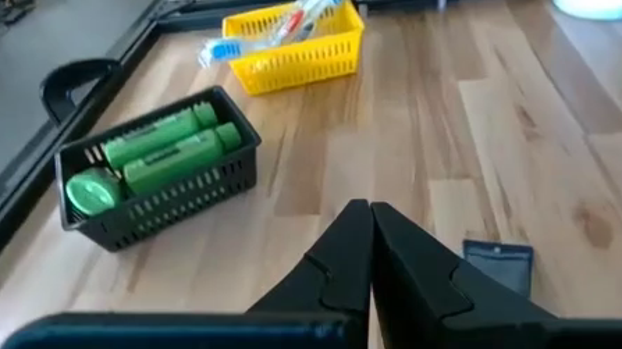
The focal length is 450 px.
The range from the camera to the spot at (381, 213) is 0.10 meters.
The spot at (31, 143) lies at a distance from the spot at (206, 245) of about 2.22 meters.
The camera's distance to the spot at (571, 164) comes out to 0.35 meters.
